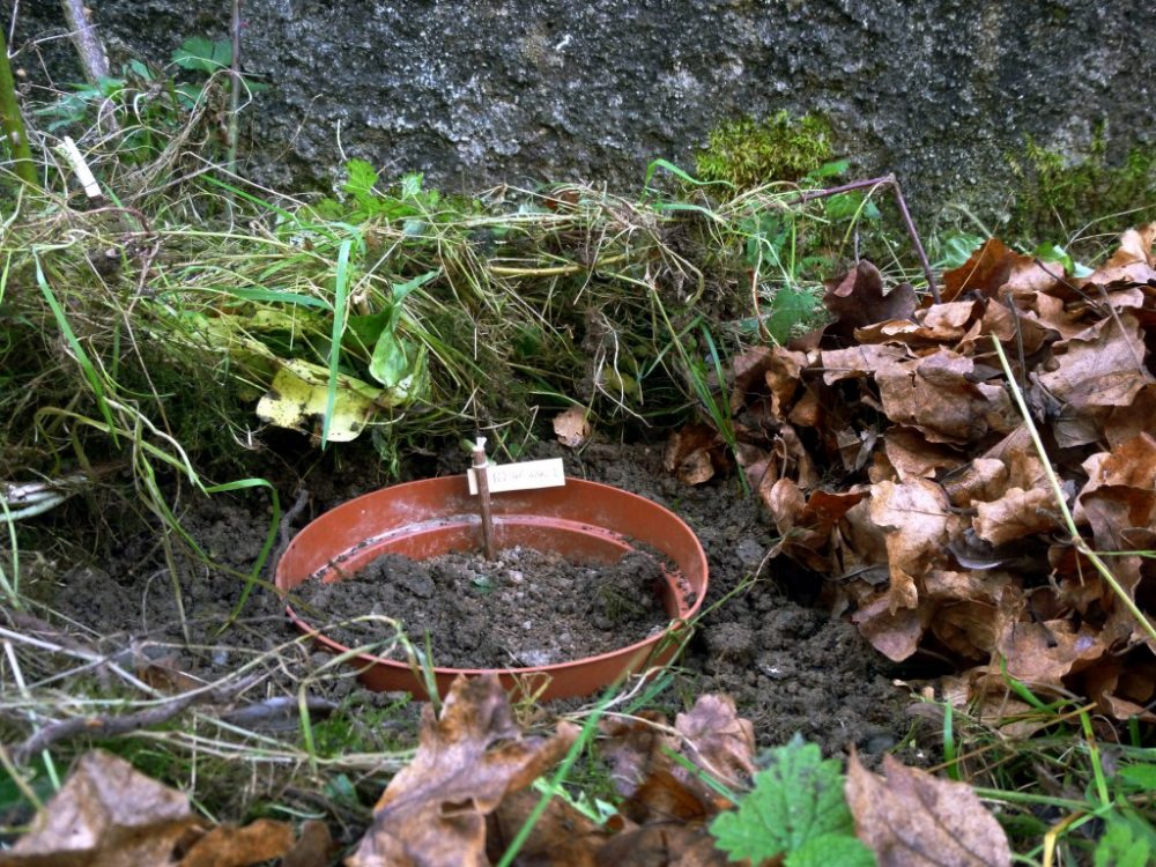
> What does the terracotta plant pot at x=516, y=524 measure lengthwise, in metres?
0.247 meters.
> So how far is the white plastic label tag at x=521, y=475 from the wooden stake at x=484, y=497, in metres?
0.028 meters.
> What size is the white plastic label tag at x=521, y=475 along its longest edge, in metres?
0.057 meters.
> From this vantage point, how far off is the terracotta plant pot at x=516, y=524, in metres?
0.929 meters.
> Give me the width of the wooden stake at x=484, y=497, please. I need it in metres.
0.007 meters.
